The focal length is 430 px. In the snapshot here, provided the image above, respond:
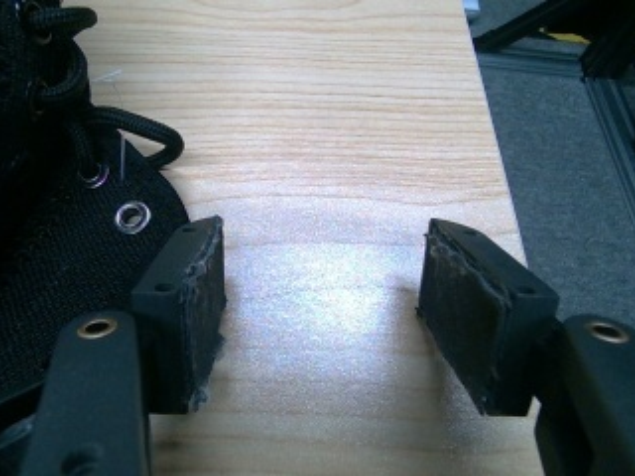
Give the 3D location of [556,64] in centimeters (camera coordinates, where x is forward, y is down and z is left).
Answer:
(120.9, -47.2, -64.8)

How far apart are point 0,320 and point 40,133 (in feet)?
0.151

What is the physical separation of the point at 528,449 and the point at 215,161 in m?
0.113

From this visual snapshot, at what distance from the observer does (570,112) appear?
3.693ft

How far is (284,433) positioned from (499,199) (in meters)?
0.092

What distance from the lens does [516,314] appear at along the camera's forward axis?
0.231ft

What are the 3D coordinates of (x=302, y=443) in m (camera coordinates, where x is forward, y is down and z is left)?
(0.101, 0.048, 0.004)

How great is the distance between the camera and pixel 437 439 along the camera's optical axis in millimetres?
104

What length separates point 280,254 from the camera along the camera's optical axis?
0.400 feet

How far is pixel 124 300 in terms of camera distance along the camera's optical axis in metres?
0.107

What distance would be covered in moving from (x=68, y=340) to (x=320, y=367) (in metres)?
0.063

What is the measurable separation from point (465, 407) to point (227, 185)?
8.9 cm

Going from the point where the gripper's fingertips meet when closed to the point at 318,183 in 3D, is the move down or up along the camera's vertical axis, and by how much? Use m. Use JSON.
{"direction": "up", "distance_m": 0.023}

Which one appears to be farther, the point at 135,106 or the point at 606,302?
the point at 606,302

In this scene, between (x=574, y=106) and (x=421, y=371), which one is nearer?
(x=421, y=371)

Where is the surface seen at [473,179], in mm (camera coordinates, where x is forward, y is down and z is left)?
(138, -18, -48)

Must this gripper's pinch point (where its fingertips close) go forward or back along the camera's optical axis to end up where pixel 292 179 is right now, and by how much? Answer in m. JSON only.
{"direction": "forward", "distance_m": 0.020}

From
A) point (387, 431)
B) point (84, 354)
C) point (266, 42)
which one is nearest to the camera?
point (84, 354)

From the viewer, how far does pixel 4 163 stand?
0.093 m

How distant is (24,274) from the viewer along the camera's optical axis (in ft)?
0.342

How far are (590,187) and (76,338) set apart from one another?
3.817 feet

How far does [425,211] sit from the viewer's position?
0.132m

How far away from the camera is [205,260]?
0.080 metres

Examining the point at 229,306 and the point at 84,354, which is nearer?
the point at 84,354

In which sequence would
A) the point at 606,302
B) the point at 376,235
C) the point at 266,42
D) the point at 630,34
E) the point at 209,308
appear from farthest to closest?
the point at 630,34 → the point at 606,302 → the point at 266,42 → the point at 376,235 → the point at 209,308

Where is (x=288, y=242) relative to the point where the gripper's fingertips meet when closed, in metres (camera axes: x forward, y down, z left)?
(0.011, -0.005, 0.010)

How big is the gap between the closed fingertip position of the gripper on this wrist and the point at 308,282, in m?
0.010
